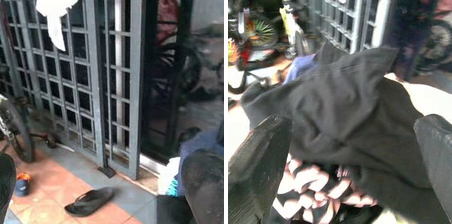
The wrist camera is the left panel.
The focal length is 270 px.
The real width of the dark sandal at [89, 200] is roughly 0.094 metres.
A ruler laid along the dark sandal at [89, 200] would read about 0.234 metres.
